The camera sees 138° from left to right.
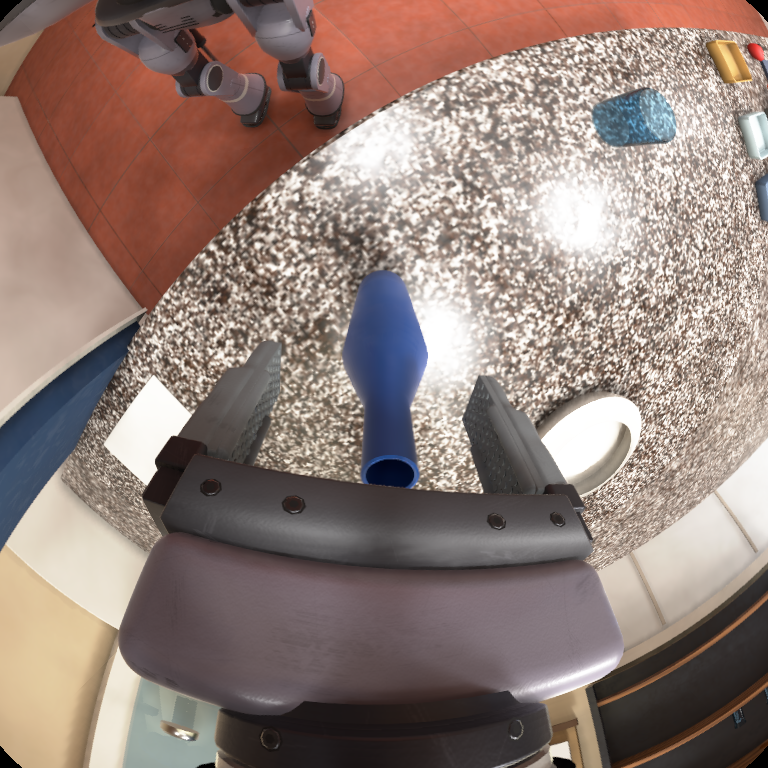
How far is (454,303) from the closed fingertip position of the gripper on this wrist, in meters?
0.267

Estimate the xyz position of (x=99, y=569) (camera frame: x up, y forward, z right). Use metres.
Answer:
(-0.562, 0.567, -0.862)

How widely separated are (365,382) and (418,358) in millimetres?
41

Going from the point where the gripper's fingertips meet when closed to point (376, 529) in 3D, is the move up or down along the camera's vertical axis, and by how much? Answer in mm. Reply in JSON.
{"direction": "down", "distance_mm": 28}

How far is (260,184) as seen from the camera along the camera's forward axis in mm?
1014

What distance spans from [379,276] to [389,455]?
253mm

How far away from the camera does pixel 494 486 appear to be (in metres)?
0.115

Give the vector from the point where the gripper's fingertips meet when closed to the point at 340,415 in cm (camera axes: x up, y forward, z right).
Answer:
(-4.7, 31.2, -6.1)

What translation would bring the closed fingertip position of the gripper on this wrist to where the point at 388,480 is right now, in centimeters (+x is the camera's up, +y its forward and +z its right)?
(-4.3, -1.7, 0.5)

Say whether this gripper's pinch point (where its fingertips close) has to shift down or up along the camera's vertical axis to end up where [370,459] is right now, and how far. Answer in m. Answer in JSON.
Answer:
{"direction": "down", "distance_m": 0.030}

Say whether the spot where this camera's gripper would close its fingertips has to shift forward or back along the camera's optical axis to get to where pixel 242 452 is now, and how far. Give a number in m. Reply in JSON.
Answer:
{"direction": "back", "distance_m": 0.052}

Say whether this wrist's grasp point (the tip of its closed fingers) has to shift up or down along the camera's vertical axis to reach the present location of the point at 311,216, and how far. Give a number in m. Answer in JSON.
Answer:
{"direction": "up", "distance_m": 0.193}

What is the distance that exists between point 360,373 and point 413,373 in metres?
0.030

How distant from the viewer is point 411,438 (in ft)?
0.446

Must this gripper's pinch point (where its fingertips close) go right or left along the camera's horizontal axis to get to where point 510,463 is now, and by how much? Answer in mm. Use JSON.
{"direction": "right", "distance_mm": 47}

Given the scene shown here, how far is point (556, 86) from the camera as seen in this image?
22.8 cm

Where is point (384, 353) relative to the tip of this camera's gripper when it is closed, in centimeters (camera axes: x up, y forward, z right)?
(1.7, 2.8, 0.3)

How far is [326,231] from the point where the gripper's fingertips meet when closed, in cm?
26.1

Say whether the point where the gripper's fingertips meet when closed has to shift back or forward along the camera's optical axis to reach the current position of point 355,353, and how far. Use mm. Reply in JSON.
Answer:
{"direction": "forward", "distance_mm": 41}

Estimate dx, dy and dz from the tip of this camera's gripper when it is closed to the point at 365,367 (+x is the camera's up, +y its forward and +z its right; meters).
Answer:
(0.009, 0.026, -0.008)
